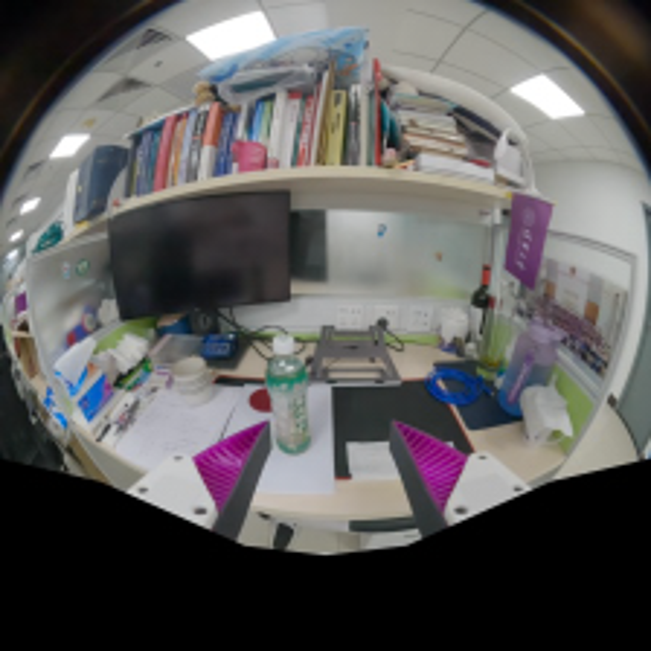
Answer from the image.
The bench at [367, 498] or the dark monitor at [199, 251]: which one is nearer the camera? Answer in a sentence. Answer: Out of the bench at [367, 498] and the dark monitor at [199, 251], closest to the camera is the bench.
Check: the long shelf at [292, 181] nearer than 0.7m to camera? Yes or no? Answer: yes
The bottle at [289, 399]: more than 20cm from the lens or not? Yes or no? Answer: yes
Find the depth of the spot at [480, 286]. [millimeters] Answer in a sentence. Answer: Looking through the camera, the spot at [480, 286] is about 694mm away.
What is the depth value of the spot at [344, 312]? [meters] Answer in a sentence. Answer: The spot at [344, 312] has a depth from the camera of 0.789m.
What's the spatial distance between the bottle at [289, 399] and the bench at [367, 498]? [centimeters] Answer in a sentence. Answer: A string stretched from the bottle at [289, 399] to the bench at [367, 498] would measure 20.1cm.
